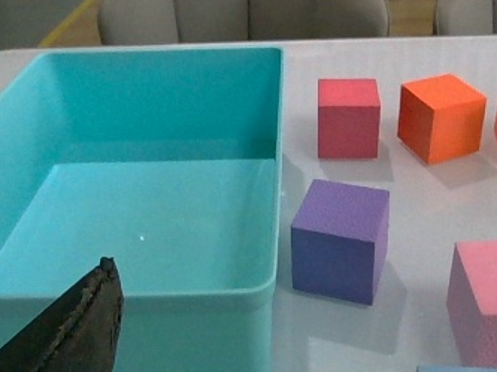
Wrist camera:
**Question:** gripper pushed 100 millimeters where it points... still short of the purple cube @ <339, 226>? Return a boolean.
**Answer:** True

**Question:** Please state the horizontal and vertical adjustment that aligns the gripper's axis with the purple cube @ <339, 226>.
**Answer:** Right by 22 millimeters and down by 187 millimeters

